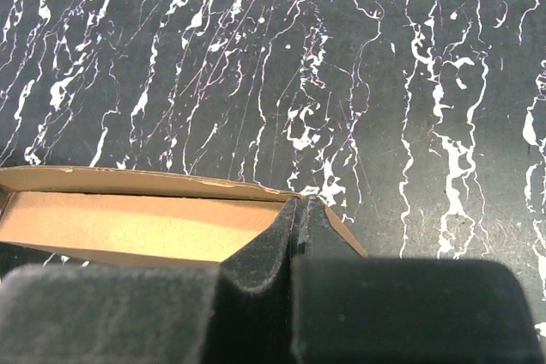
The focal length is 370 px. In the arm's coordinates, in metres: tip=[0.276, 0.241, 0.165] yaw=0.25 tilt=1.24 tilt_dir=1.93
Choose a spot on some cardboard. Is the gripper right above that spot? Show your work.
Cardboard: pixel (122, 217)
Where the gripper would land: (368, 249)
Gap right in the picture ≈ -0.105 m
Gap up in the picture ≈ 0.005 m
Picture right, in the arm's axes = (cos(yaw), sin(yaw)) = (cos(0.25), sin(0.25)) = (0.969, 0.247)
Picture up, in the arm's axes = (-sin(yaw), cos(yaw)) = (-0.247, 0.969)
Move = gap right × picture right + gap up × picture up = -0.105 × (0.969, 0.247) + 0.005 × (-0.247, 0.969) = (-0.103, -0.021) m
Target = tip + move = (0.276, 0.241) + (-0.103, -0.021) = (0.173, 0.220) m
Length of the move = √((-0.103)² + (-0.021)²) = 0.105 m
Lined up (within 0.02 m)? 0.105 ≥ 0.02, so no
